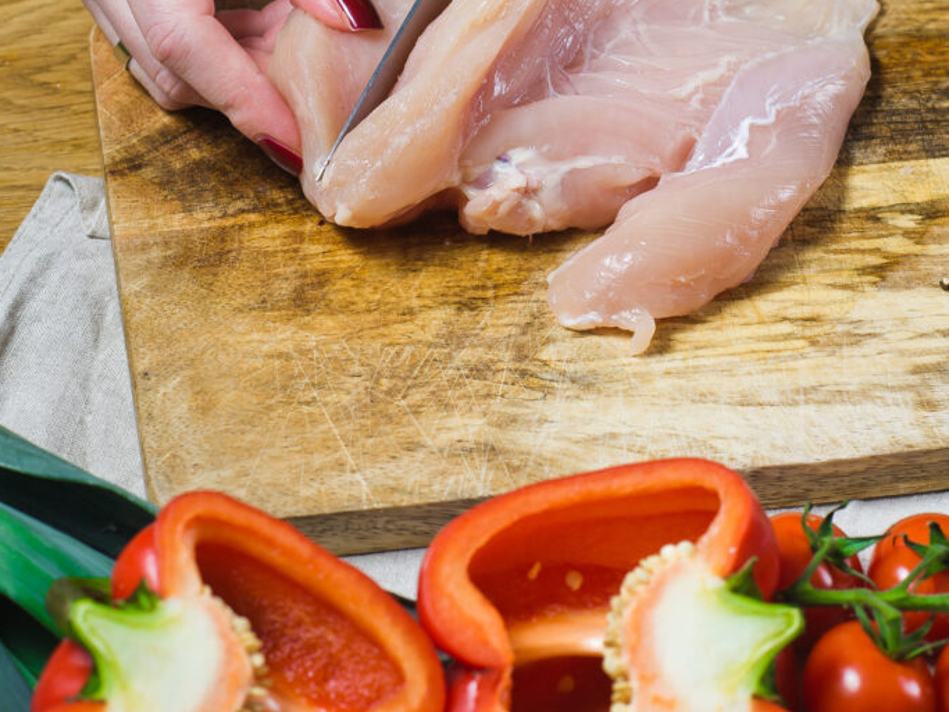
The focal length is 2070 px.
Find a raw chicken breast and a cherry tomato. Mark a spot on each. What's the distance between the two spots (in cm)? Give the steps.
Raw chicken breast: pixel (596, 106), depth ≈ 60.7 cm
Cherry tomato: pixel (866, 697), depth ≈ 45.5 cm
Offset in the image plane ≈ 13.5 cm
Depth offset = 60.7 - 45.5 = 15.2 cm
Distance = sqrt(offset in the image plane^2 + depth offset^2) = sqrt(13.5^2 + 15.2^2) = 20.3 cm
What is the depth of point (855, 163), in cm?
62.2
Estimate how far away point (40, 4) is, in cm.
69.4
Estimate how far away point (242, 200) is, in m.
0.611
